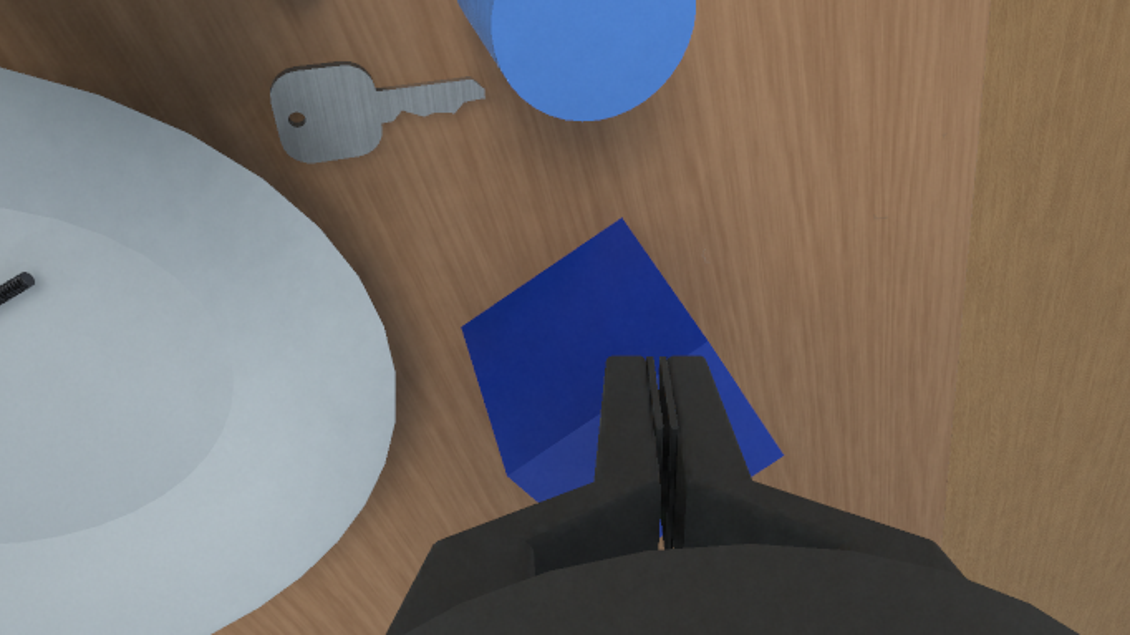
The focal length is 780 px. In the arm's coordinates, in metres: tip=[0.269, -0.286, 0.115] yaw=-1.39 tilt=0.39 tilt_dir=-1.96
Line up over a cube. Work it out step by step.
Cube: at (567, 350)
Going straight down, the gripper lands at: (499, 132)
Offset right in the picture ≈ 0.008 m
Offset up in the picture ≈ -0.050 m
Picture right, in the arm's axes = (cos(yaw), sin(yaw)) = (cos(-1.39), sin(-1.39)) = (0.180, -0.984)
Picture up, in the arm's axes = (-sin(yaw), cos(yaw)) = (0.984, 0.180)
Move = offset right * picture right + offset up * picture up = 0.008 * (0.180, -0.984) + (-0.050) * (0.984, 0.180) = (-0.048, -0.017) m
New position = tip + move = (0.269, -0.286) + (-0.048, -0.017) = (0.221, -0.303) m
Length of the move = sqrt((-0.048)^2 + (-0.017)^2) = 0.051 m
Lined up before the move (within 0.02 m)? 0.051 >= 0.02, so no
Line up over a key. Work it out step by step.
Key: at (352, 108)
Going straight down, the gripper lands at: (499, 132)
Offset right in the picture ≈ -0.037 m
Offset up in the picture ≈ 0.014 m
Picture right, in the arm's axes = (cos(yaw), sin(yaw)) = (cos(-1.39), sin(-1.39)) = (0.180, -0.984)
Picture up, in the arm's axes = (-sin(yaw), cos(yaw)) = (0.984, 0.180)
Move = offset right * picture right + offset up * picture up = -0.037 * (0.180, -0.984) + 0.014 * (0.984, 0.180) = (0.007, 0.039) m
New position = tip + move = (0.269, -0.286) + (0.007, 0.039) = (0.276, -0.247) m
Length of the move = sqrt(0.007^2 + 0.039^2) = 0.040 m
Lined up before the move (within 0.02 m)? 0.040 >= 0.02, so no
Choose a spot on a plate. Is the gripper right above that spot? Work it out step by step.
Plate: at (115, 373)
Going straight down, the gripper lands at: (499, 132)
Offset right in the picture ≈ -0.109 m
Offset up in the picture ≈ -0.052 m
Picture right, in the arm's axes = (cos(yaw), sin(yaw)) = (cos(-1.39), sin(-1.39)) = (0.180, -0.984)
Picture up, in the arm's axes = (-sin(yaw), cos(yaw)) = (0.984, 0.180)
Move = offset right * picture right + offset up * picture up = -0.109 * (0.180, -0.984) + (-0.052) * (0.984, 0.180) = (-0.071, 0.098) m
New position = tip + move = (0.269, -0.286) + (-0.071, 0.098) = (0.198, -0.188) m
Length of the move = sqrt((-0.071)^2 + 0.098^2) = 0.121 m
Lined up (within 0.02 m)? 0.121 >= 0.02, so no
